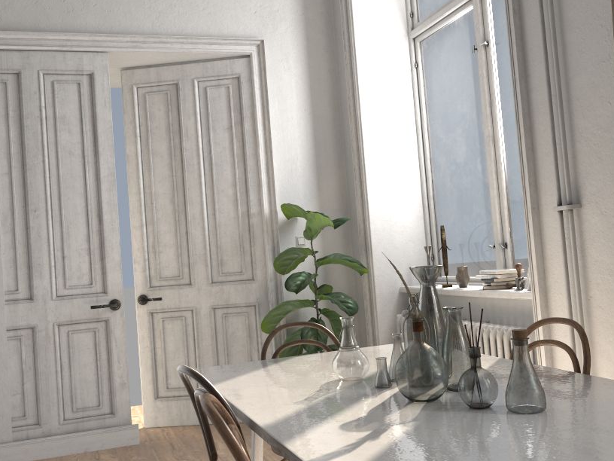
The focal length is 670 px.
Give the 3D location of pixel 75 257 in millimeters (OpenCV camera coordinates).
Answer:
(-1637, 189, 4671)

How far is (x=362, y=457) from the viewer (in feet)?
4.83

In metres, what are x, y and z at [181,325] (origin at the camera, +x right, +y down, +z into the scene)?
(-0.97, 0.74, 5.15)

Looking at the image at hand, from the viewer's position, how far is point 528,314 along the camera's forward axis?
377 centimetres

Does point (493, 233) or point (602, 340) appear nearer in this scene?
point (602, 340)

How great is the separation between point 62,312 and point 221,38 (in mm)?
2332

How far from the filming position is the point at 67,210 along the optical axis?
4.67 m

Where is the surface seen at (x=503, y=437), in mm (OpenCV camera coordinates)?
(450, 475, 1553)

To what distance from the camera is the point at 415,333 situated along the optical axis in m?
1.98

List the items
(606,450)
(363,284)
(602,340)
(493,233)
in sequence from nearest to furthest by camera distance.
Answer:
(606,450) < (602,340) < (493,233) < (363,284)

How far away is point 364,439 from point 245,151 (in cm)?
376

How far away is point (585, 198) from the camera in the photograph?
2939mm

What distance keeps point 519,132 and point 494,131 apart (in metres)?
1.02

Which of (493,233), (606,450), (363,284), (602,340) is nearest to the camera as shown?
(606,450)

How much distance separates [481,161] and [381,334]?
1459 millimetres

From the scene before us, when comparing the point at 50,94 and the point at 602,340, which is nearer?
the point at 602,340

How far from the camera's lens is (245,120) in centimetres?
515

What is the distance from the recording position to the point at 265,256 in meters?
5.10

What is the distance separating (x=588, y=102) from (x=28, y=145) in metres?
3.57

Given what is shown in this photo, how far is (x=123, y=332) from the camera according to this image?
15.5 ft

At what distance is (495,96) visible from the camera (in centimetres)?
430

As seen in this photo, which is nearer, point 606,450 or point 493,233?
point 606,450

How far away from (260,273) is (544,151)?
2.53 m
